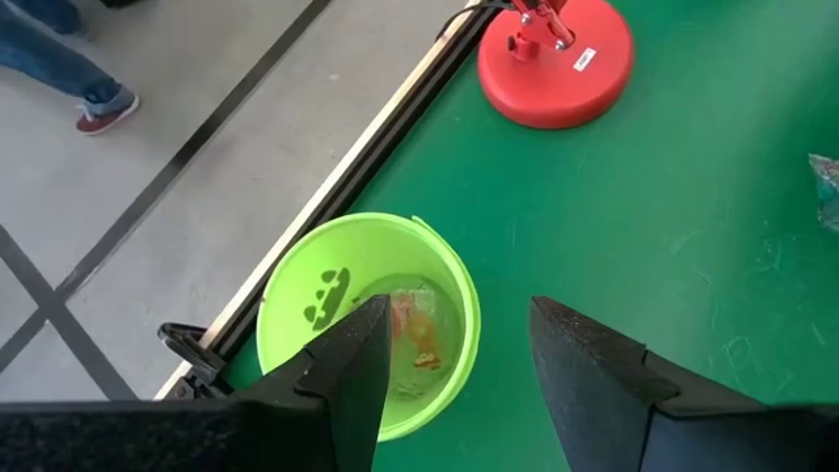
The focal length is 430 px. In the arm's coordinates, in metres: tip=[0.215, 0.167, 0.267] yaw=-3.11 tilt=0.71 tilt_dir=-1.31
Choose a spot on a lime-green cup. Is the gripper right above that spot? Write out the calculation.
Lime-green cup: pixel (369, 247)
Where the gripper would land: (497, 367)
Offset right in the image ~ -0.094 m
Offset up in the image ~ 0.090 m
Image right, in the arm's axes = (cos(yaw), sin(yaw)) = (cos(-3.11), sin(-3.11)) = (-1.000, -0.032)
Image up, in the arm's axes = (-sin(yaw), cos(yaw)) = (0.032, -1.000)
Move = offset right * image right + offset up * image up = -0.094 * (-1.000, -0.032) + 0.090 * (0.032, -1.000) = (0.097, -0.087) m
New position = tip + move = (0.215, 0.167) + (0.097, -0.087) = (0.312, 0.080) m
Distance to move = sqrt(0.097**2 + (-0.087)**2) = 0.130 m
Lined up (within 0.02 m)? 0.130 >= 0.02, so no
